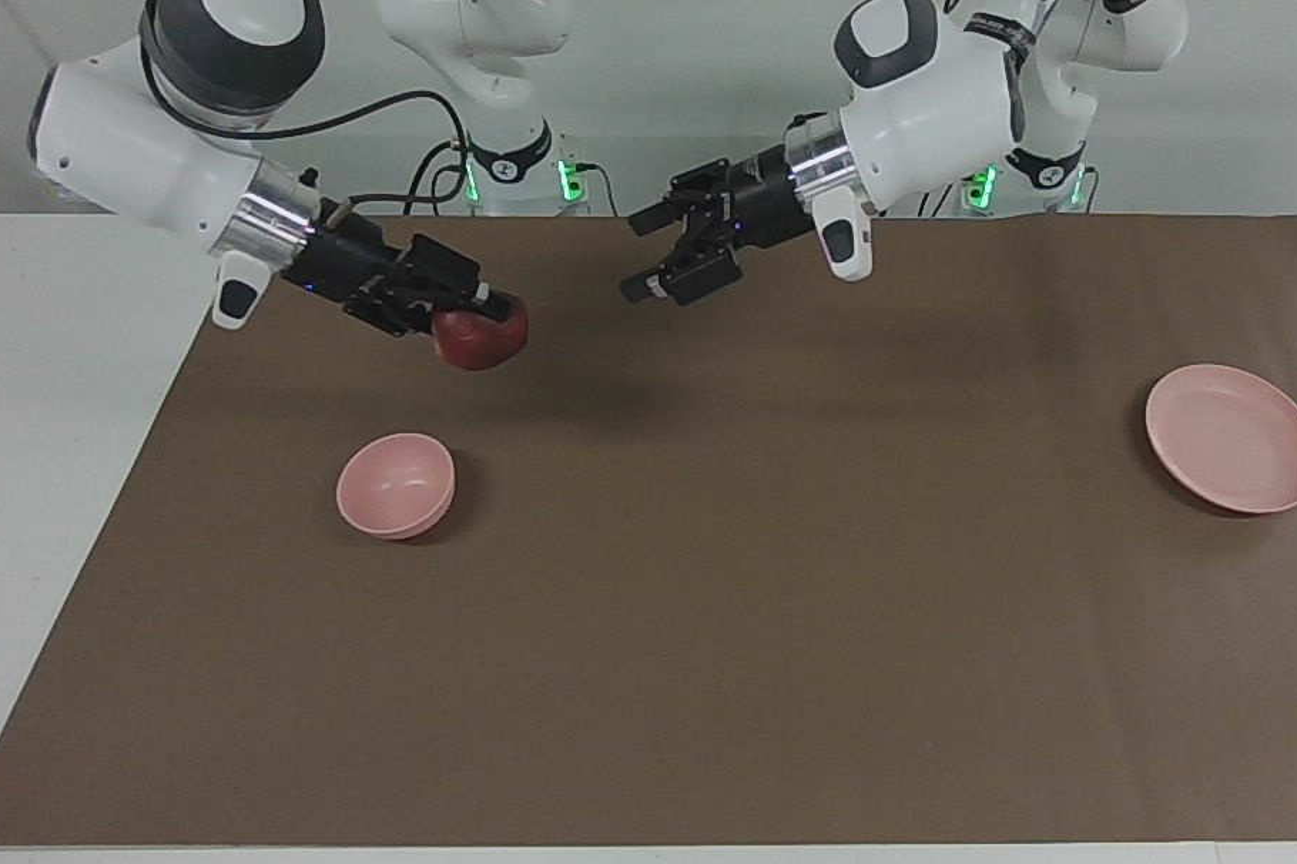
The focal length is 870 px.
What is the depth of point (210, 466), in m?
0.994
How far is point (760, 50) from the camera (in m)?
1.753
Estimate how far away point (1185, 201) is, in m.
2.093
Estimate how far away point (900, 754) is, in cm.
82.4
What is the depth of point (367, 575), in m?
0.921
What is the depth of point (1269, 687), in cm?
86.3
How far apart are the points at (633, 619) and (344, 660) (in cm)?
28.7
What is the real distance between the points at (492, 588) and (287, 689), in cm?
20.9
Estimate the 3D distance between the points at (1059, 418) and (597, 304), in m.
0.599
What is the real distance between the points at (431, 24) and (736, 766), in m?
0.946
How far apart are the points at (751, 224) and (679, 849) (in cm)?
54.9
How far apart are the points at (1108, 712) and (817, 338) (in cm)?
53.3
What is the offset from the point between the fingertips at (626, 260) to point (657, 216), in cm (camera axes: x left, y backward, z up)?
-2.5, -1.9, 4.2
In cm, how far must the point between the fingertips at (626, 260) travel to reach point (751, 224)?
12.8
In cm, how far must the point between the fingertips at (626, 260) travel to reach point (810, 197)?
18.0
